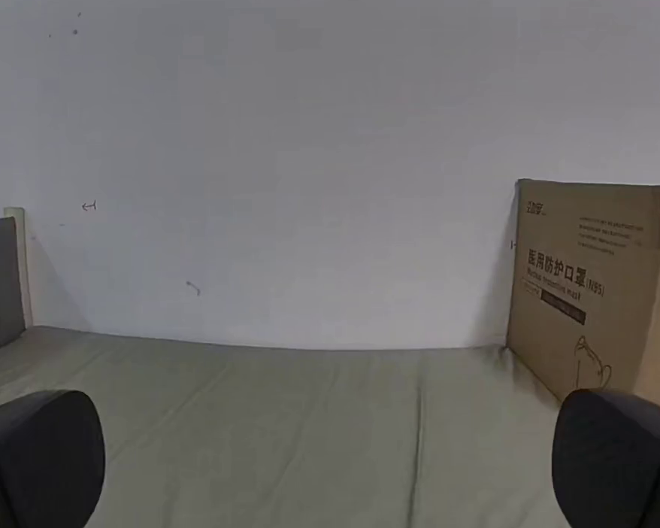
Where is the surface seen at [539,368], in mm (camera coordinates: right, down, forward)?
(525, 278, 988)

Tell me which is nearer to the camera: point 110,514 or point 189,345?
point 110,514

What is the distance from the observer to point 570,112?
109.0 cm

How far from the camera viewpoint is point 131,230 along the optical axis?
3.739 feet

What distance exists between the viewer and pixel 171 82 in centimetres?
106.1

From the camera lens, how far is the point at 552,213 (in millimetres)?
949

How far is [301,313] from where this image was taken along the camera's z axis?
1.19 metres

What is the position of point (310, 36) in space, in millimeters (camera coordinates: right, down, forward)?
(-54, -615, 1046)

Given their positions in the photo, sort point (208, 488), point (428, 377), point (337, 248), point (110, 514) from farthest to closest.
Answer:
1. point (337, 248)
2. point (428, 377)
3. point (208, 488)
4. point (110, 514)

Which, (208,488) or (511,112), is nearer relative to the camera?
(208,488)

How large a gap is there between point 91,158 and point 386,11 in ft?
3.13

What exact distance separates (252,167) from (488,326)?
32.45 inches

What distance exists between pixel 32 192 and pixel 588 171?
1.72 meters

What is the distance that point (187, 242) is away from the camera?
1150 mm

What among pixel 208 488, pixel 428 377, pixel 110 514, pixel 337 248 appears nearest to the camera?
pixel 110 514

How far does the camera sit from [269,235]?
3.775ft

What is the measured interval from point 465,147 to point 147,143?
35.19 inches

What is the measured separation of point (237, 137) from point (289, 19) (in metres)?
0.36

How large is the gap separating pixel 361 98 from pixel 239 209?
0.45 meters

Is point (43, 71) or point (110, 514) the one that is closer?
point (110, 514)

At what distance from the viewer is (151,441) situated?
2.303 ft

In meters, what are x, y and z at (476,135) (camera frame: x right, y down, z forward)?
(0.411, -0.351, 1.108)

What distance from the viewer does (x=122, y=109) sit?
1.07 metres
